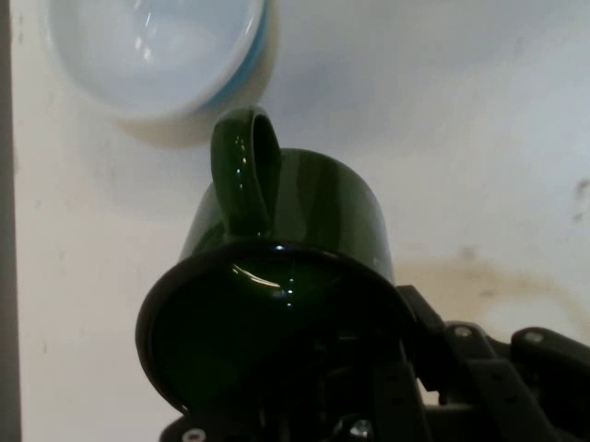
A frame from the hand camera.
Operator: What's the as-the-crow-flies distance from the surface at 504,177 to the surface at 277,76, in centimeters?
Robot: 15.6 centimeters
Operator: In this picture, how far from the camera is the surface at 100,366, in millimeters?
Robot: 420 millimeters
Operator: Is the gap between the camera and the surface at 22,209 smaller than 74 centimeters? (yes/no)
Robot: Yes
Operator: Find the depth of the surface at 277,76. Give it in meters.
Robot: 0.368 meters
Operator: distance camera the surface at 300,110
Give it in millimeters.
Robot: 363 millimeters
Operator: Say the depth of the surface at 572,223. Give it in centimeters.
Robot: 31.2 centimeters
